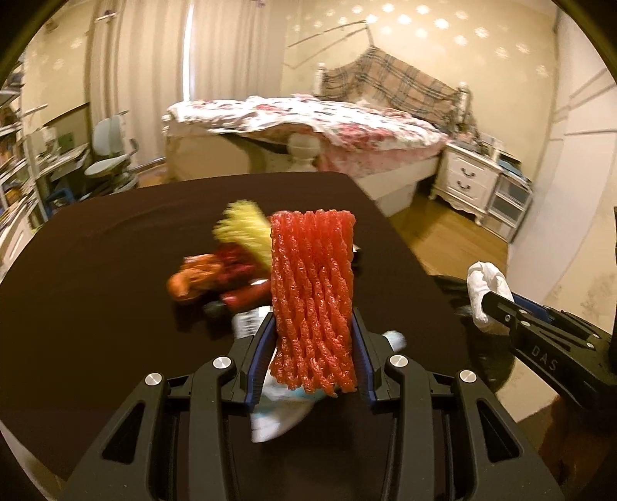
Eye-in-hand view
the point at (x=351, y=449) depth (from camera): 0.4 ft
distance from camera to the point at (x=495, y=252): 4.5 ft
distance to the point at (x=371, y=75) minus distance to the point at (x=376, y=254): 5.4 ft
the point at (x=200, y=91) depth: 6.6 ft
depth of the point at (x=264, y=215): 1.1 ft
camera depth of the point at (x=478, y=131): 5.0 ft
